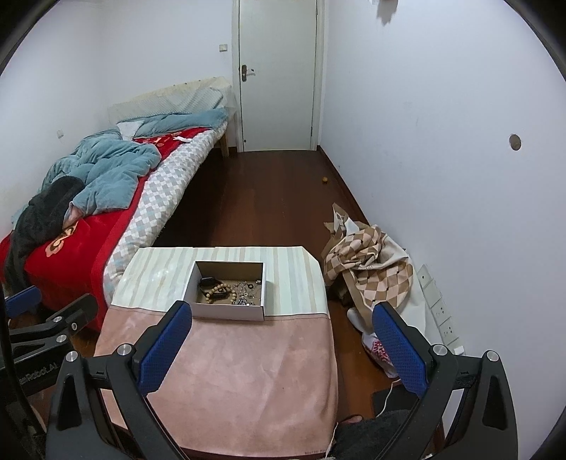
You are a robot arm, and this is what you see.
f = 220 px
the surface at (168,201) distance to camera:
847 mm
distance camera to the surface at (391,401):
598 mm
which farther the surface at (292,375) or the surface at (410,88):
the surface at (410,88)
